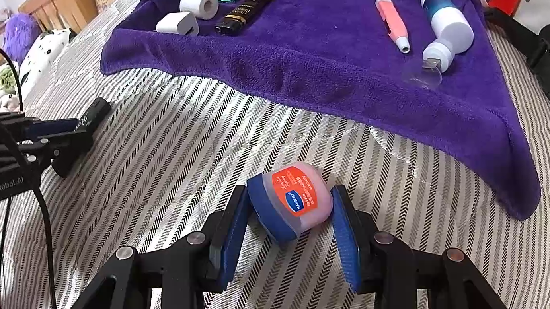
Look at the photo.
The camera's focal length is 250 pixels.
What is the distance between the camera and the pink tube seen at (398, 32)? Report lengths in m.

0.177 m

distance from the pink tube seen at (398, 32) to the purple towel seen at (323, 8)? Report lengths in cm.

8.0 cm

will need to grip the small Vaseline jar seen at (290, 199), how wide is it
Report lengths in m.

0.035 m

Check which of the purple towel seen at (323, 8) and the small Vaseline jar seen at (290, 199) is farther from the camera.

the purple towel

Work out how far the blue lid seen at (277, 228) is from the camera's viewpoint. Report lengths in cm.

10.3 cm

